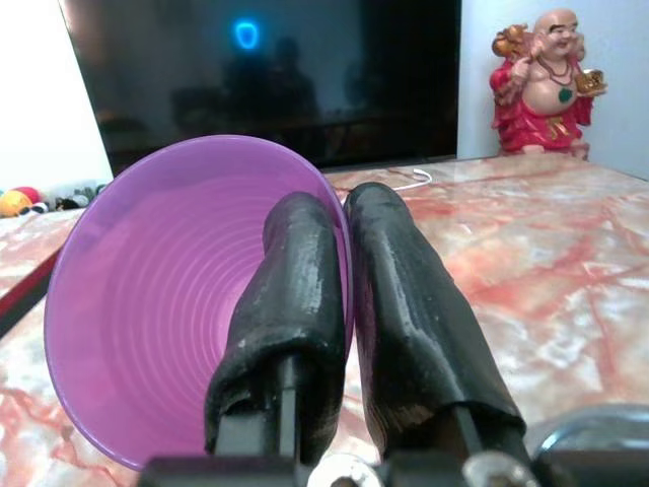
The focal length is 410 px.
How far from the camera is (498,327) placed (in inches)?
14.21

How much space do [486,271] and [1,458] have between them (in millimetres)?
448

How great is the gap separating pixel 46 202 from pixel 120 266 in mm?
1541

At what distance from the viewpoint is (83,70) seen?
1.104 m

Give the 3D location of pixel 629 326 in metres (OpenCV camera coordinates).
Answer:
(0.262, 0.074, 0.349)

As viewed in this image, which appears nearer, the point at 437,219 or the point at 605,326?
the point at 605,326

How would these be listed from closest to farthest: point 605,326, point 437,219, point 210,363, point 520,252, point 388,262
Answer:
point 388,262 → point 210,363 → point 605,326 → point 520,252 → point 437,219

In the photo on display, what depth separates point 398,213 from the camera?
0.269 feet

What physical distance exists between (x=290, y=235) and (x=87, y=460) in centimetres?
29.1

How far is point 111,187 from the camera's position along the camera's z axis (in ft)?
0.329

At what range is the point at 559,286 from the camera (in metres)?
0.411

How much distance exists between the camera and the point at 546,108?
120.3 centimetres

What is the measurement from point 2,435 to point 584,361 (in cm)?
44.0

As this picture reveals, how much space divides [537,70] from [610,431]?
3.985 ft

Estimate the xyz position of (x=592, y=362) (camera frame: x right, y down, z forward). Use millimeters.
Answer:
(208, 95, 314)

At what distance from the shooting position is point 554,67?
1163 mm

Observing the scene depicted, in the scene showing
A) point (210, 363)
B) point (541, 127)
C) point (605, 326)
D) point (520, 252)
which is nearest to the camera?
point (210, 363)

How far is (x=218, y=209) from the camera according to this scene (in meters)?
0.122

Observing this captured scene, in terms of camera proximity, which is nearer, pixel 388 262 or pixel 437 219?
pixel 388 262

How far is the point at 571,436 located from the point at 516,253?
301 millimetres

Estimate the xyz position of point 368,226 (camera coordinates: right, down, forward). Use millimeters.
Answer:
(8, -3, 78)

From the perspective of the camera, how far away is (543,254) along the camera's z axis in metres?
0.473

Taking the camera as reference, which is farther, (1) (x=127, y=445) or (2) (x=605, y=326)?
(2) (x=605, y=326)
